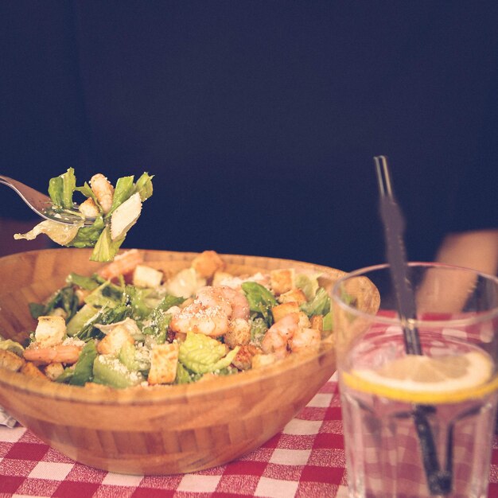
Query: Measure the width of the black straw at (407, 320) from the image.
Result: 0.6 cm
Query: How much jaw opening does the lettuce leaf at (204, 353) require?
Result: 2.4 cm
Query: How long is the black straw at (407, 320) physically?
Result: 18.1 cm
